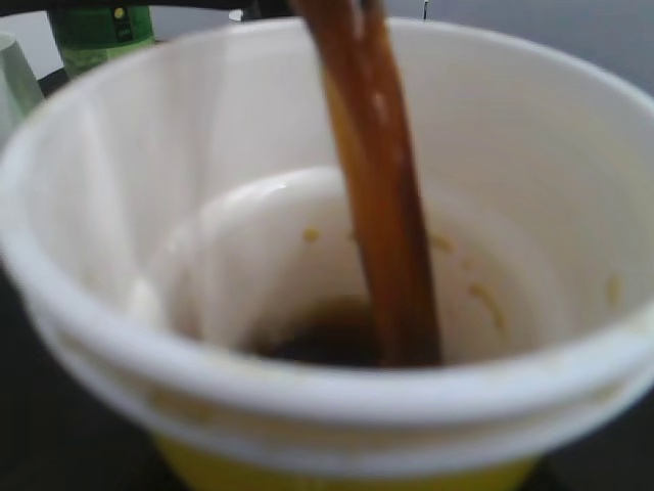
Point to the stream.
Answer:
(383, 206)

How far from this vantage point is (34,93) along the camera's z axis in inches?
13.95

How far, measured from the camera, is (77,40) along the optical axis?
302 millimetres

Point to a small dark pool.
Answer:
[316,343]
